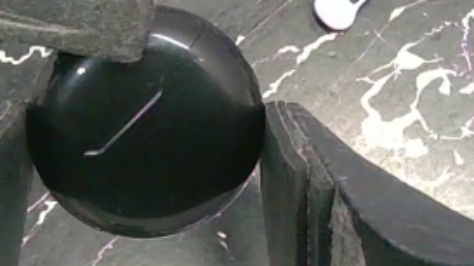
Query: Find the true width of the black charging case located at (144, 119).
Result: 4.7 centimeters
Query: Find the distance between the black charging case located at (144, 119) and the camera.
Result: 13.3 centimeters
